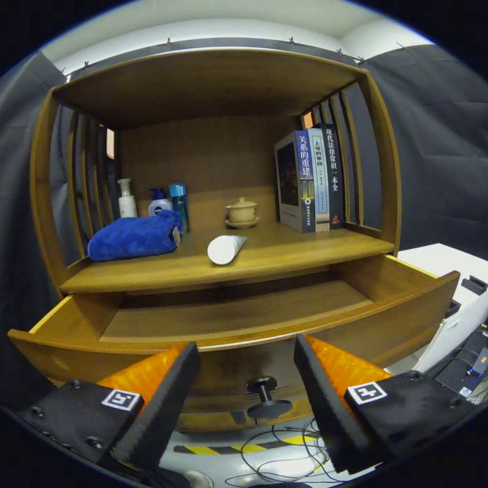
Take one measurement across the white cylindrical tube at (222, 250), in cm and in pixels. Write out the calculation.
Actual span ≈ 4.5 cm
Opposite edges: (207, 250), (240, 250)
Span in pixels = 240 − 207 = 33 px
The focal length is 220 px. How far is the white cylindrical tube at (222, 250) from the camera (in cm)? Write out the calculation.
Depth = focal length × actual span ÷ span in pixels = 220 × 4.5 ÷ 33 = 30.0 cm
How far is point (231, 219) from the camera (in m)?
0.561
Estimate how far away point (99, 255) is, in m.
0.349
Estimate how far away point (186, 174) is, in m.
0.598
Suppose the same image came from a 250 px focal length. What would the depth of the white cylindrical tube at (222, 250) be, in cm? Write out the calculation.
Depth = focal length × actual span ÷ span in pixels = 250 × 4.5 ÷ 33 = 34.1 cm
